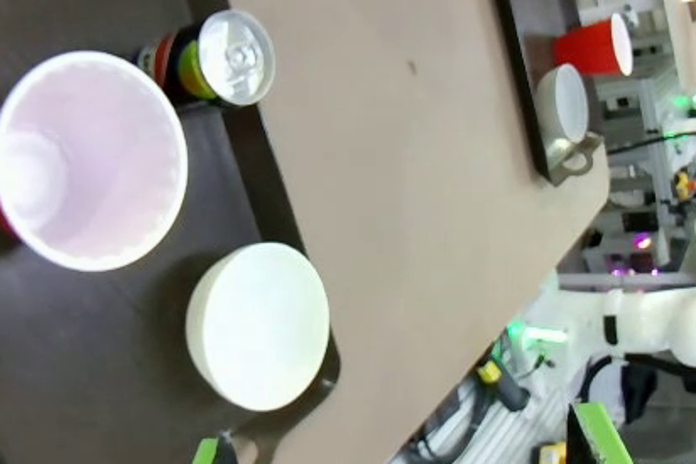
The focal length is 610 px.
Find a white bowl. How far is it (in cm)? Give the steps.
Position in the image: (259, 328)
Edges: (257, 245), (257, 410)
Span in the image = 410 - 245 = 165 px
True span ≈ 10.9 cm
Distance from the camera = focal length * true span / span in the image = 610 * 10.9 / 165 = 40.3 cm
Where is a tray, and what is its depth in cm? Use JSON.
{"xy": [78, 395], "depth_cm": 33.7}
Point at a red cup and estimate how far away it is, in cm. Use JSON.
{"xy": [600, 46], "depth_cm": 88.1}
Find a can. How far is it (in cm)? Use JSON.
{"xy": [217, 61], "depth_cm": 31.9}
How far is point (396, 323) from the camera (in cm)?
59.6
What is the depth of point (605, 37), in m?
0.871
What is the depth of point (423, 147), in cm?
65.1
